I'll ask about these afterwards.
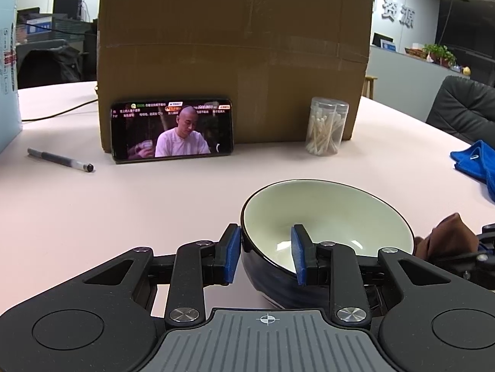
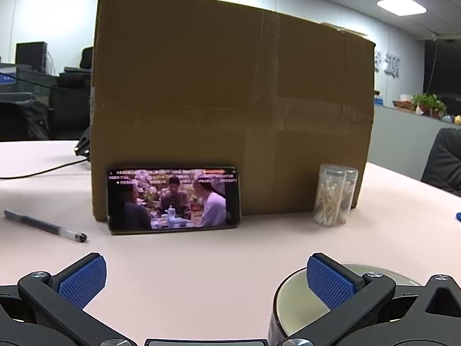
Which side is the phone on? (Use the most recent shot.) left
